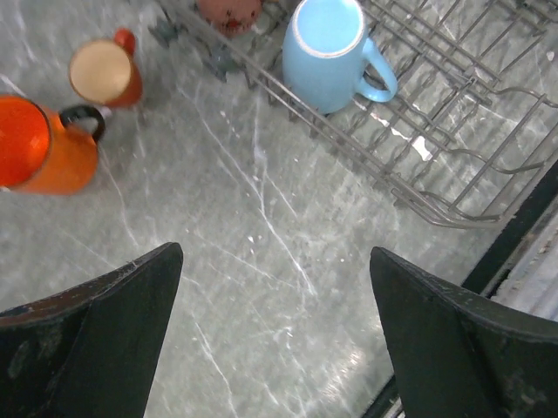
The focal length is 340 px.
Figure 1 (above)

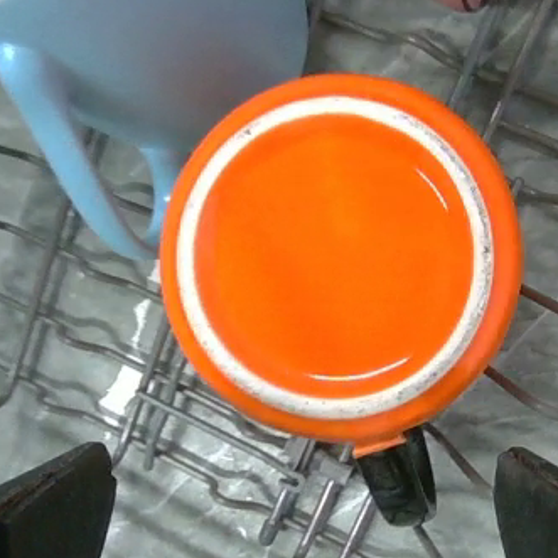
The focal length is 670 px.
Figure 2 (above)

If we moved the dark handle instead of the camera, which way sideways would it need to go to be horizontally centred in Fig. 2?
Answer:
left
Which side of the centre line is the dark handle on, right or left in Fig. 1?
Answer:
left
